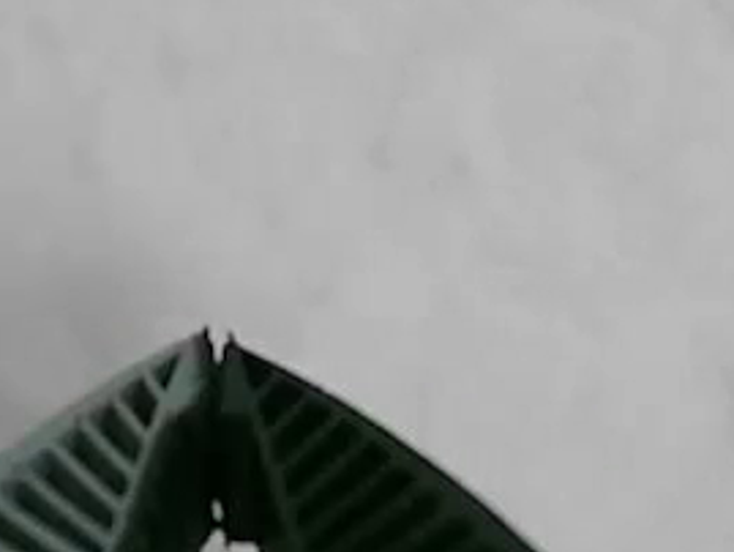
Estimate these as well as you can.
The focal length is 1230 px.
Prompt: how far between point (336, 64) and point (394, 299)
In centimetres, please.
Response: around 2.8 cm

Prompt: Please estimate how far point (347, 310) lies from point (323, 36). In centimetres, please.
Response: around 3.2 cm

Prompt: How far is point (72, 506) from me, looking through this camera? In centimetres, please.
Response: around 10.1 cm

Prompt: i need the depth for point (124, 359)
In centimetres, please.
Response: around 14.2 cm

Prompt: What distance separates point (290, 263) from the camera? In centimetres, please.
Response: around 14.2 cm

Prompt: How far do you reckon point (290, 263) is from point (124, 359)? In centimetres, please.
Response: around 2.2 cm

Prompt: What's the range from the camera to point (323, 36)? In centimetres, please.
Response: around 14.2 cm

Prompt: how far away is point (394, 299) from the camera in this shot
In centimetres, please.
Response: around 14.2 cm

